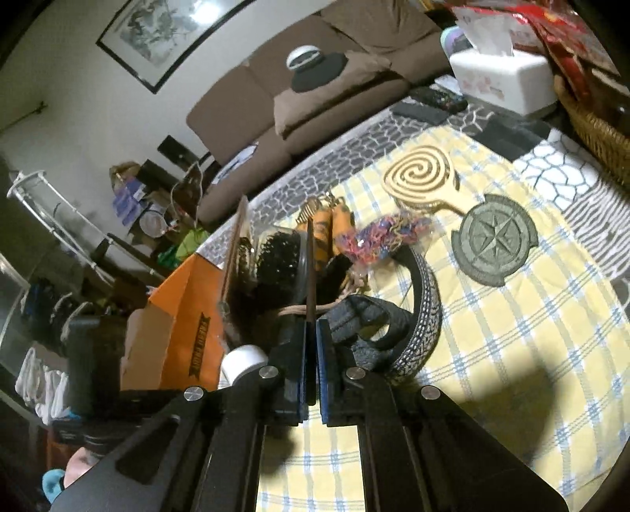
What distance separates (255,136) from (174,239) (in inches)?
33.77

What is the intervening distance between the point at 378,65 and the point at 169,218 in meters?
1.609

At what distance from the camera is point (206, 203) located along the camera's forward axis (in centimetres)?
115.3

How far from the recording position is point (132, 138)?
1.428 m

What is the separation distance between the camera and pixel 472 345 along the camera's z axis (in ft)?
0.479

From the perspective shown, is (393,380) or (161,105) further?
(161,105)

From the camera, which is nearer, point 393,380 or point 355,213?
point 393,380

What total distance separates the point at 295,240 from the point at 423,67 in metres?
1.024

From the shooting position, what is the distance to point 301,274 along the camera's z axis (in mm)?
238

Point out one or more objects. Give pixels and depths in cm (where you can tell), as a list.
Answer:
- spiral wooden trivet (421,173): 24.1 cm
- tissue box (504,75)
- compass-pattern coaster (494,238): 16.4 cm
- hairbrush (279,256): 24.9 cm
- yellow checked tablecloth (531,335)
- wicker basket (594,122)

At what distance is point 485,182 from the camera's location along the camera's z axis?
0.206m

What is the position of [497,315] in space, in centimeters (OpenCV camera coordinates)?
(14.6, 4.2, 14.3)

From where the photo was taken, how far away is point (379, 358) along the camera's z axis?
160 millimetres

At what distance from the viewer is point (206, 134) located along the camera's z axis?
1.437m

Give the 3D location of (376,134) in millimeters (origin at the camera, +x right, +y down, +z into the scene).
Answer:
(136, -257, 430)

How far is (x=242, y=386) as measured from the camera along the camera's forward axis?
0.067 meters

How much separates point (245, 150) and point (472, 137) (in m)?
1.235

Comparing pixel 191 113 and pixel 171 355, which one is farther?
pixel 191 113
